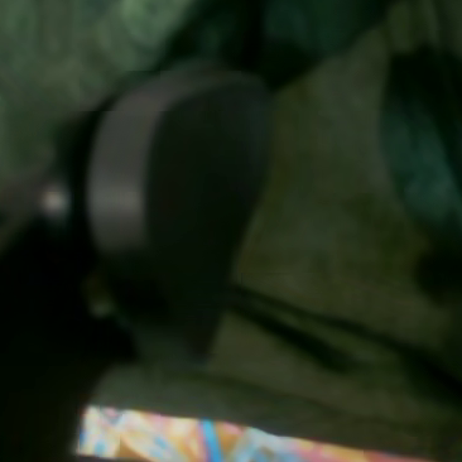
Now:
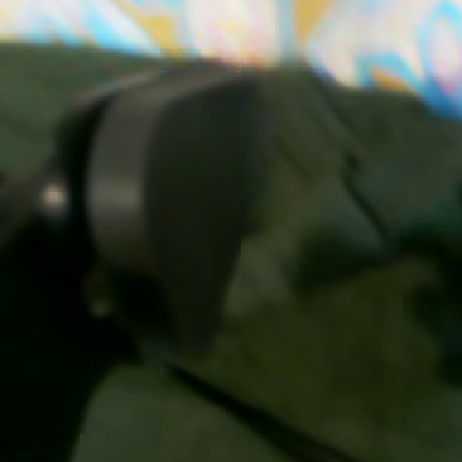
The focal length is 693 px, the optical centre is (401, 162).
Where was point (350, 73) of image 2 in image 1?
out of view
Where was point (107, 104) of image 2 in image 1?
on the gripper
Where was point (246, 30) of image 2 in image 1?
out of view
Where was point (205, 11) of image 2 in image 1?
out of view
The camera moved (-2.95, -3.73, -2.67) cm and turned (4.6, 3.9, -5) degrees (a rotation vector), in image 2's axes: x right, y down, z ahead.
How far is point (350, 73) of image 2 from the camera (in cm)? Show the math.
In image 1: out of view, so can't triangulate
Depth by eye: about 17.7 cm
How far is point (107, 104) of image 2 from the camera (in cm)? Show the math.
In image 1: it moves with the camera, so can't triangulate
Depth by eye: about 8.4 cm
